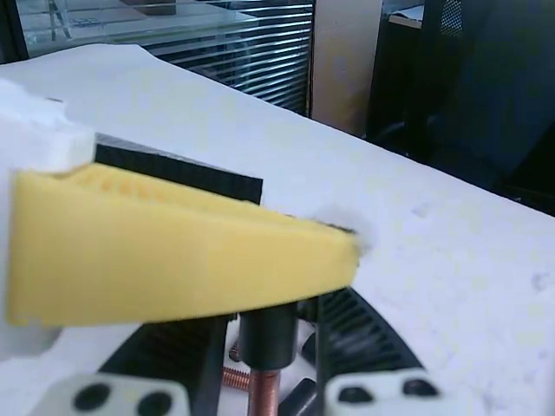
1. Check if the surface at 284,152 is closer to camera than the black sleeve @ 269,333.
1: No 2: Yes
1
2. what is distance of the surface at 486,242 to the camera
1: 33.9cm 2: 58.8cm 3: 19.5cm
1
3. Depth-wise, the surface at 347,342 or the surface at 387,206: which comes first?
1: the surface at 347,342 2: the surface at 387,206
1
